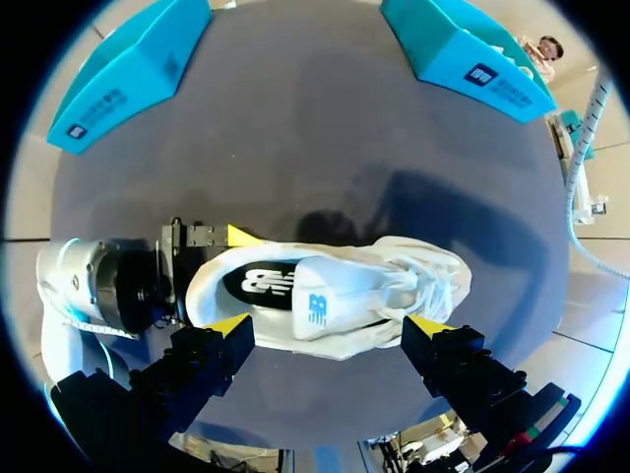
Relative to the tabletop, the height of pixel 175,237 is 6.2 centimeters.
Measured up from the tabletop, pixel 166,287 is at 6.9 centimeters.
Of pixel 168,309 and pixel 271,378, pixel 271,378 is lower.
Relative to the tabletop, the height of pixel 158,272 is 6.9 centimeters.
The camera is 23.5 centimeters above the tabletop.
